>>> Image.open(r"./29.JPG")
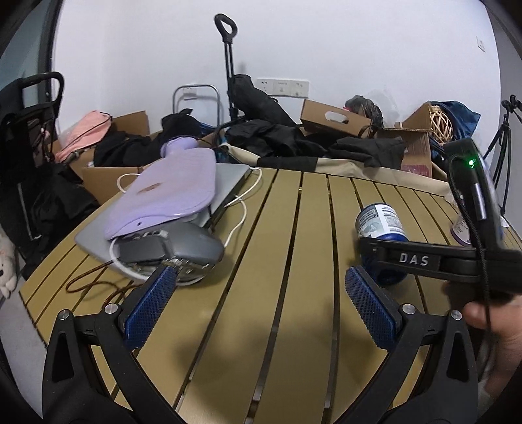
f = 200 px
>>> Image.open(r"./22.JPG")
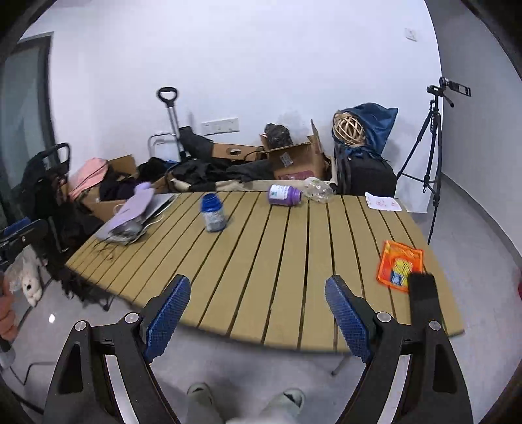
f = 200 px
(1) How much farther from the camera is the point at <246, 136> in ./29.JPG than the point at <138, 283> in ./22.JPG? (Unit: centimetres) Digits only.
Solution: 16.5
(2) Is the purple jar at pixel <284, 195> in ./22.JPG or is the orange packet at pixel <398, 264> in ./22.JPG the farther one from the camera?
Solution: purple jar
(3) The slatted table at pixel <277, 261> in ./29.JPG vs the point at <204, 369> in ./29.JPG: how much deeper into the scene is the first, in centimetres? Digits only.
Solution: 11.1
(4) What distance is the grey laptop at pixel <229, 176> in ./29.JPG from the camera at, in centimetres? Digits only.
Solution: 38.0
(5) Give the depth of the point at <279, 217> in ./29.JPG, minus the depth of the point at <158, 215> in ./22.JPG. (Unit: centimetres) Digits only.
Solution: -36.9
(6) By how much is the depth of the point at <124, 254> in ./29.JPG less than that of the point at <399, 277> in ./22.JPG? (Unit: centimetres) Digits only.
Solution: 16.7
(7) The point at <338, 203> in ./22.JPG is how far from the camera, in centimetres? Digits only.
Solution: 61.7
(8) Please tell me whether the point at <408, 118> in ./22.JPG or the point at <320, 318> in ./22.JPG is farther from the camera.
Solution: point at <408, 118> in ./22.JPG
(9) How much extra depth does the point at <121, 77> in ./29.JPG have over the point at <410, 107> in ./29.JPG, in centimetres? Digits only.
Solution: 22.7
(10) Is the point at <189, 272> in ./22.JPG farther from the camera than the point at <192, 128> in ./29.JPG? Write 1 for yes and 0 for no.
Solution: 0
